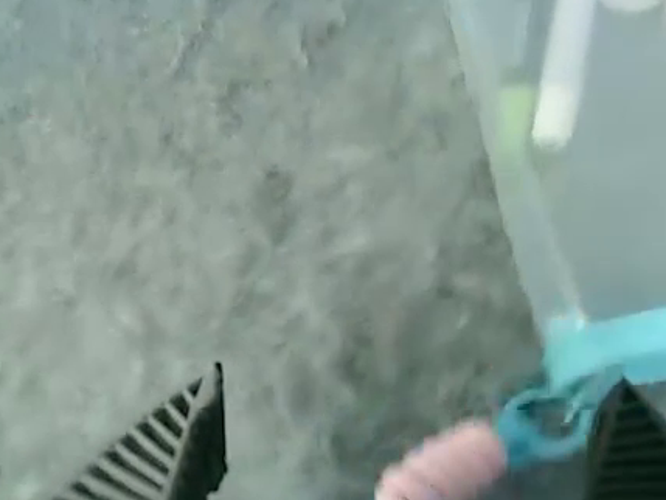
* **range to point (x=645, y=320):** 17.1 cm.
* **point (x=280, y=343) depth estimate:** 20.4 cm.
* **estimated 3D distance, point (x=236, y=34) to point (x=67, y=375):** 13.5 cm.
* **point (x=236, y=34) camera distance:** 25.8 cm.
* **Euclidean point (x=402, y=250)–point (x=384, y=284):** 1.2 cm.
